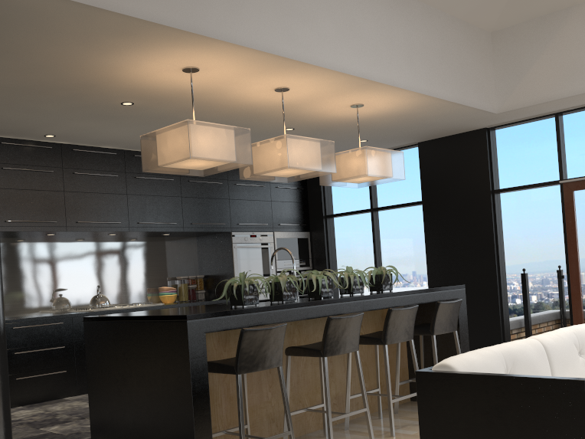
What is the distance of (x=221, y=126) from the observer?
4.58 m

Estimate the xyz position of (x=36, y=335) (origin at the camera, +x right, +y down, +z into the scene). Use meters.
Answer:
(-2.43, 1.10, 6.35)

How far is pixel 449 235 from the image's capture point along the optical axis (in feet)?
25.5

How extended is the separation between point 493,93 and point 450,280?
2169 mm

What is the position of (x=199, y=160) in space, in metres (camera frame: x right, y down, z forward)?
(-0.63, -0.40, 4.61)

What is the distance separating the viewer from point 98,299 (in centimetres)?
703

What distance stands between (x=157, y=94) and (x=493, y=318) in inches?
171

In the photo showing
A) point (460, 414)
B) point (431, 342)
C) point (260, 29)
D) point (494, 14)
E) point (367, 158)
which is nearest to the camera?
point (460, 414)

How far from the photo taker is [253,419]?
15.9 feet

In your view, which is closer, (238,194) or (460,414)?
(460,414)

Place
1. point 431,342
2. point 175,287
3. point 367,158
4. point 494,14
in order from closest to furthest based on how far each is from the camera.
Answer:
point 367,158 < point 431,342 < point 494,14 < point 175,287

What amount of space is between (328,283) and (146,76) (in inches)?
78.8

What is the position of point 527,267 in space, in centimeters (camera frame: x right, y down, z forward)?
(253, 51, 723)

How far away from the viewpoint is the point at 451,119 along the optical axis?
7001mm

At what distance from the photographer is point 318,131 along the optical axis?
7.11m

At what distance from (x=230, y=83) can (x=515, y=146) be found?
3.61 meters

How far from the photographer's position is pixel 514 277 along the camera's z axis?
7.32 m

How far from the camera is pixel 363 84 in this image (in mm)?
5485

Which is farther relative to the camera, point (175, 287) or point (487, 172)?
point (175, 287)

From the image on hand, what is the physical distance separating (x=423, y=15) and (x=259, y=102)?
1.63m

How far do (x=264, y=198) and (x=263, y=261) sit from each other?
2.69 feet

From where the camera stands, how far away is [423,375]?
10.5 feet

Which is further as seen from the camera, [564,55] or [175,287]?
[175,287]
